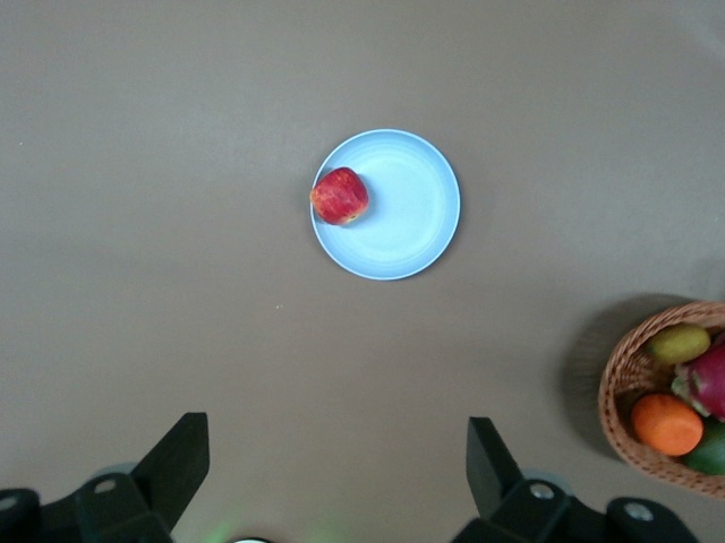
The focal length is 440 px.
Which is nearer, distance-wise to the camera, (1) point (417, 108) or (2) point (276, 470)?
(1) point (417, 108)

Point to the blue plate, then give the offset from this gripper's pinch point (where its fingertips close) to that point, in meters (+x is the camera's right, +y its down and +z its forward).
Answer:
[410, 215], offset (0.071, -0.145, 0.438)

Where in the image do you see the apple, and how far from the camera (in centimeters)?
[339, 195], 54.4 centimeters

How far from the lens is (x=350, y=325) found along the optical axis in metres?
0.639

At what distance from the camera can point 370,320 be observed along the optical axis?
2.085 feet

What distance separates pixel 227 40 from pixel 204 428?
604 millimetres

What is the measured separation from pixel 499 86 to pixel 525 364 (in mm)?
383

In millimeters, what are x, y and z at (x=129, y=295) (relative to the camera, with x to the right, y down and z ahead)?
(-361, 30, 666)

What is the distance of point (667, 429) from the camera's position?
53.0 centimetres

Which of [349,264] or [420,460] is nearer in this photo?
[349,264]

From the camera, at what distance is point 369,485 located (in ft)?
2.207

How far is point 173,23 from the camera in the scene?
0.604 m

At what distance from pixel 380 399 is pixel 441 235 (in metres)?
0.258

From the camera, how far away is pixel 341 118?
59.9 centimetres

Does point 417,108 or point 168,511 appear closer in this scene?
point 168,511

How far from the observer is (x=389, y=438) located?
2.160 feet

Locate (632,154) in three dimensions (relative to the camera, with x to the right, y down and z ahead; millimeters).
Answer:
(349, -160, 570)

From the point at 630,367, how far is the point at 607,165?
273mm

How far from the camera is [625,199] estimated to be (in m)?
0.579
